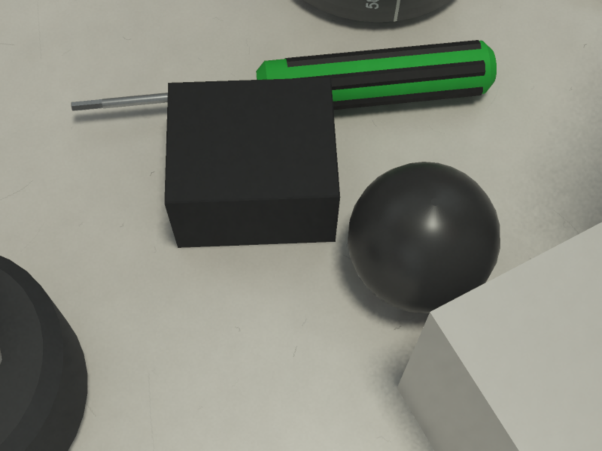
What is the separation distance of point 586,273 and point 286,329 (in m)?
0.093

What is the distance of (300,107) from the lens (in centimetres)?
24.0

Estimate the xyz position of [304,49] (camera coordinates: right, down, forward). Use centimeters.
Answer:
(0.1, -6.2, 28.7)

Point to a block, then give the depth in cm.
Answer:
(251, 162), 23.1 cm

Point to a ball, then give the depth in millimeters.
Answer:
[423, 236], 210 millimeters

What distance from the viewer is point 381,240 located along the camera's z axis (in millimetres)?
214

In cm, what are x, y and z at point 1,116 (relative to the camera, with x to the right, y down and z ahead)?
(-10.0, -3.7, 27.3)

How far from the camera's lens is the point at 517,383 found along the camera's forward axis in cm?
17.0

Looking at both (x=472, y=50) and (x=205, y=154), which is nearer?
(x=205, y=154)

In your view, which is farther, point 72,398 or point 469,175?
point 469,175

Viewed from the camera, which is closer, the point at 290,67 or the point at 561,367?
the point at 561,367

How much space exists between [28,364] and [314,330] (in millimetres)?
82

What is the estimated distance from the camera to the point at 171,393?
23.2 cm

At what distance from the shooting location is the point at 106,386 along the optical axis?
0.233m

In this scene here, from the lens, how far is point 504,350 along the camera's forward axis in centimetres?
17.3

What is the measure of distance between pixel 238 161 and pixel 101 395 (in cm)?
7.7

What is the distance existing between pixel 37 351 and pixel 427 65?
14.8 centimetres

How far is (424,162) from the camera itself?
0.226 metres

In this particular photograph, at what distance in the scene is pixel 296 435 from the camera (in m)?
0.227
